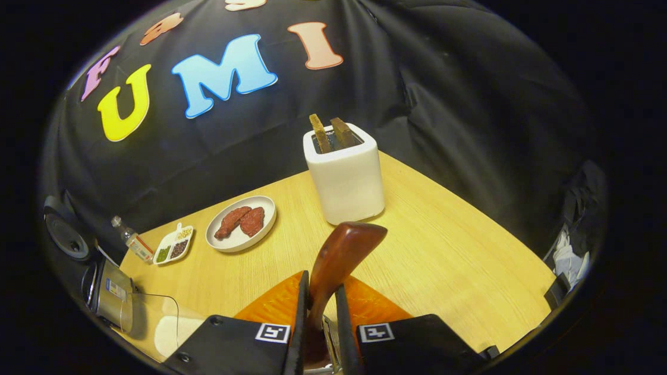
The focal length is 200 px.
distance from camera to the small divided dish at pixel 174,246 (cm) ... 40
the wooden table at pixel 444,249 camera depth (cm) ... 26
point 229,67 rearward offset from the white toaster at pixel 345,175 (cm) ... 19
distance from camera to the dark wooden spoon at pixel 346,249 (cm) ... 10
